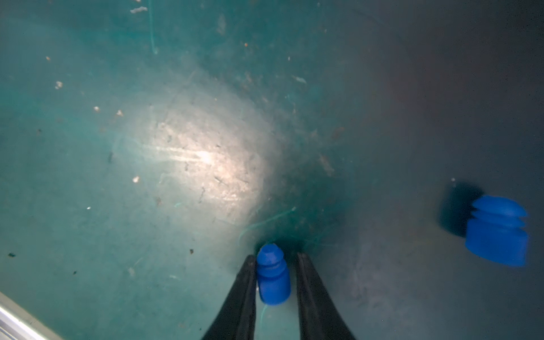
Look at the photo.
Question: Measure the width of the blue stopper seen at [272, 272] from the image. (Unit: centimetres)
Answer: ~1.4 cm.

